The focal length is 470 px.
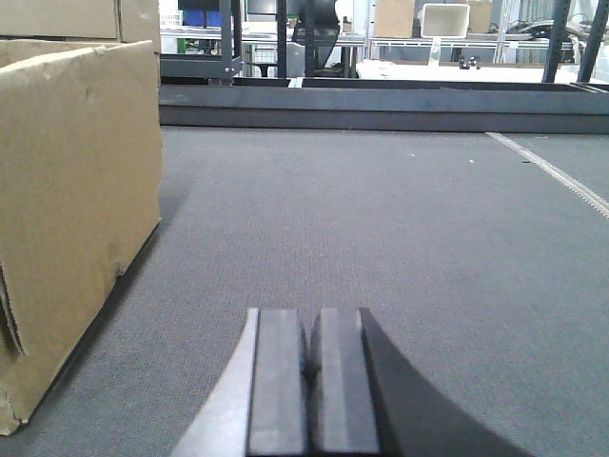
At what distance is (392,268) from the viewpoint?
0.45 metres

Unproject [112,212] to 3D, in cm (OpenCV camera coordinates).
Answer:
(-15.5, -0.1, 38.2)

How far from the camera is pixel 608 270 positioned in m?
0.45

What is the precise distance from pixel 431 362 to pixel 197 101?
0.72 metres

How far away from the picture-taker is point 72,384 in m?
0.31

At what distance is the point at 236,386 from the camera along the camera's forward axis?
0.09 m

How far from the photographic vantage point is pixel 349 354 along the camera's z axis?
0.306 feet

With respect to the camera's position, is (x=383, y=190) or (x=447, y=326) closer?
(x=447, y=326)

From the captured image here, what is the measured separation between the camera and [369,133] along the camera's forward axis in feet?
2.99

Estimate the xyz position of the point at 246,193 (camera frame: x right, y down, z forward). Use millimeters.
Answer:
(-75, -26, 617)

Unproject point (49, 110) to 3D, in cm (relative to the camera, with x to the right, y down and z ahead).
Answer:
(-14.7, -5.9, 27.3)

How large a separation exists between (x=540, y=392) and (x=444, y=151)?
0.55 metres

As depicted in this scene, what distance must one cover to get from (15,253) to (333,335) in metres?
0.22

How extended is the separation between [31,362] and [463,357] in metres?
0.28

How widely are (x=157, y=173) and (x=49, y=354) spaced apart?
24.4cm

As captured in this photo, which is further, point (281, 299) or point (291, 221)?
point (291, 221)

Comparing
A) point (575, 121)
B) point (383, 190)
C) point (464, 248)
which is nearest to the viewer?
point (464, 248)

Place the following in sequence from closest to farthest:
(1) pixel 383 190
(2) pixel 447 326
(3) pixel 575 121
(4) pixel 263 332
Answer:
1. (4) pixel 263 332
2. (2) pixel 447 326
3. (1) pixel 383 190
4. (3) pixel 575 121

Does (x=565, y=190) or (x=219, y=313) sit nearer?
(x=219, y=313)

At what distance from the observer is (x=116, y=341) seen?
345mm

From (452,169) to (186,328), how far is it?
1.655ft

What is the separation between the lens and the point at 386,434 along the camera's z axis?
7.0cm

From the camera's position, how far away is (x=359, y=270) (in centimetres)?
44.2
